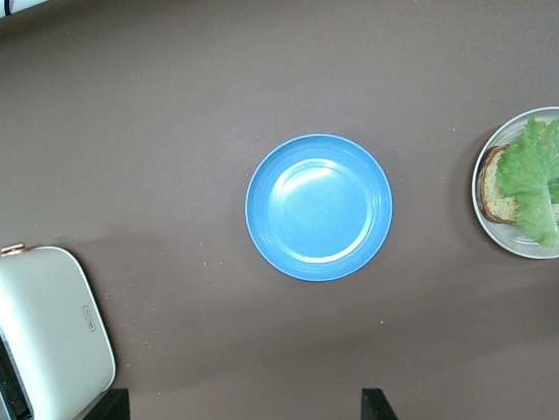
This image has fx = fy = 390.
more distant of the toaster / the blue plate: the blue plate
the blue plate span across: 7.8 inches
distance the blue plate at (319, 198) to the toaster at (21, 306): 15.3 inches
